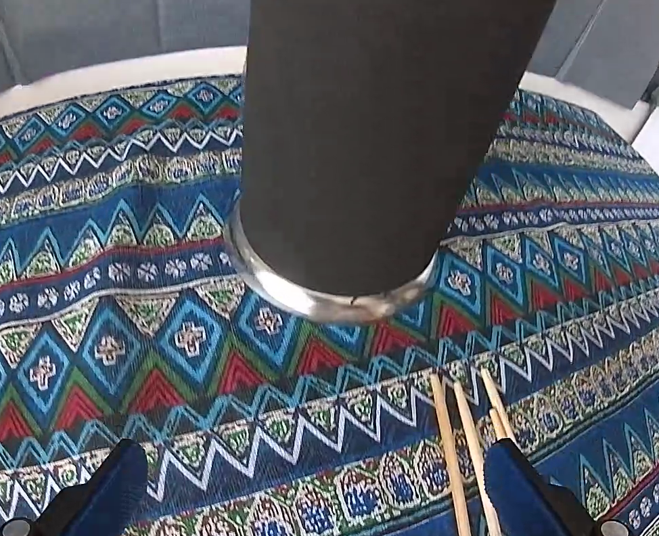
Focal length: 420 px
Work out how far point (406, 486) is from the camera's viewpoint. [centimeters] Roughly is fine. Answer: 15cm or so.
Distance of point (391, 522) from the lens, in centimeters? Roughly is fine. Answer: Maybe 14cm.
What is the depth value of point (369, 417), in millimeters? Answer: Somewhere near 169mm.
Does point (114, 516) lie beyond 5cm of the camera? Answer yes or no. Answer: Yes
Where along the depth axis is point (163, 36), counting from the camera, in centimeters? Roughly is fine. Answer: The camera is 33cm from point (163, 36).
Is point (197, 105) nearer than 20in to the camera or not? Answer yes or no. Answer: Yes
